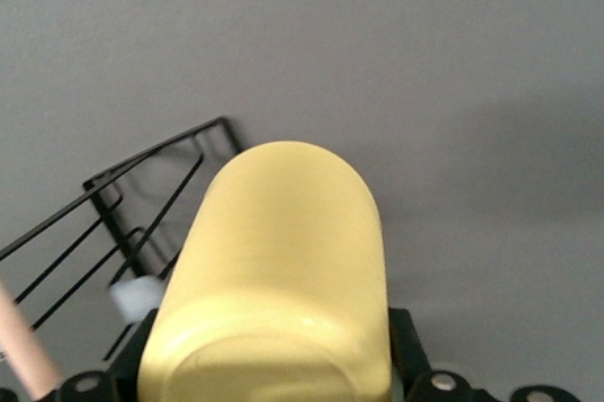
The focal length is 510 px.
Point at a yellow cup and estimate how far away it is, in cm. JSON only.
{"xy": [265, 373], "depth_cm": 10.6}
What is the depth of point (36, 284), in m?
0.413
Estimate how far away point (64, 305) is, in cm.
45.2
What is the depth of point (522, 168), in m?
0.333
